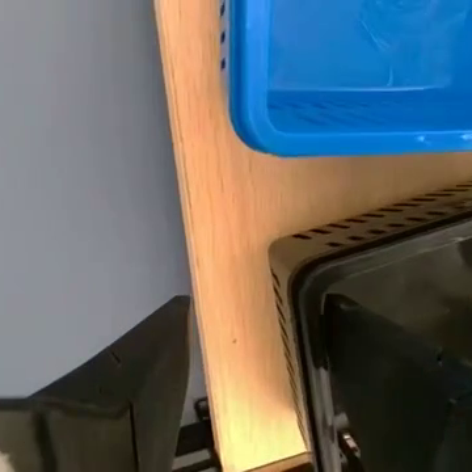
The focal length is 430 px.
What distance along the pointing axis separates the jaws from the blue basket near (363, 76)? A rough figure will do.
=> 0.06 m
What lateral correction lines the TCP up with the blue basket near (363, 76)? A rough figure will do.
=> 0.04 m right
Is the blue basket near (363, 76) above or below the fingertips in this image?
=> above
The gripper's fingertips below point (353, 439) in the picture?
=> no
